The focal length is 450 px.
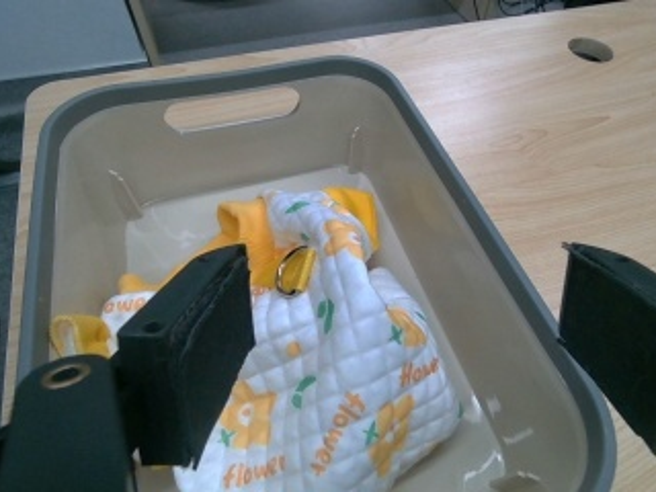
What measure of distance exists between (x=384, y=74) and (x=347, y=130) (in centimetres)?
5.4

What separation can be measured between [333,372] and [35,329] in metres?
0.110

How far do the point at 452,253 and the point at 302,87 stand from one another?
143 millimetres

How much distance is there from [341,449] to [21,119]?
1463mm

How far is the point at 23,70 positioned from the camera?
1273mm

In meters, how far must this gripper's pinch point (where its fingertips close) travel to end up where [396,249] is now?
0.187

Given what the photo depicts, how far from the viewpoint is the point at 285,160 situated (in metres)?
0.325

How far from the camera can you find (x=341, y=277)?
0.596 ft

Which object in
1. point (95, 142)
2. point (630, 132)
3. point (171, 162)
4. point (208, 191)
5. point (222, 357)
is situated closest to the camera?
point (222, 357)

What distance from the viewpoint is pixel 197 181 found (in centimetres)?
31.7

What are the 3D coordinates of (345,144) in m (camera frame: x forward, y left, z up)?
(0.324, -0.013, 0.074)

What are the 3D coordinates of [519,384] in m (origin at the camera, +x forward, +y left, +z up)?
(0.194, -0.087, -0.063)

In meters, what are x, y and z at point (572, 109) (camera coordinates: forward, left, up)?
(0.398, -0.229, 0.128)

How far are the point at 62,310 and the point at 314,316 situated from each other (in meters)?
0.104

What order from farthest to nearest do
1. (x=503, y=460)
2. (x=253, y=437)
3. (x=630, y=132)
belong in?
(x=630, y=132) > (x=503, y=460) > (x=253, y=437)

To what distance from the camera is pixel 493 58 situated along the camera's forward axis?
44.5 cm

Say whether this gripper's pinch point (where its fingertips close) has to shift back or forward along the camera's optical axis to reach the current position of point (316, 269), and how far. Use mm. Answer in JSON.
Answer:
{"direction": "forward", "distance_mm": 85}

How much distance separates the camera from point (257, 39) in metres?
1.527

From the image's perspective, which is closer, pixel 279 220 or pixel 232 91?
pixel 279 220

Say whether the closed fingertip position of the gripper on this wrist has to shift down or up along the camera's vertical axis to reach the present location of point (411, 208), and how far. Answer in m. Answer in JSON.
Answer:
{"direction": "up", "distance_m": 0.031}

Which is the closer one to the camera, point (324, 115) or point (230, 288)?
point (230, 288)

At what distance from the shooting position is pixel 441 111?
1.285 ft

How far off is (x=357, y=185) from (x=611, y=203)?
0.651 ft

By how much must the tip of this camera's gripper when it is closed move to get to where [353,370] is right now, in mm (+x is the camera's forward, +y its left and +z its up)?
(55, 8, -39)

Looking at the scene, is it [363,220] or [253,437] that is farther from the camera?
[363,220]

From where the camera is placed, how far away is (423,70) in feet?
1.405

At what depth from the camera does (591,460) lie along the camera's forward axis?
0.479ft
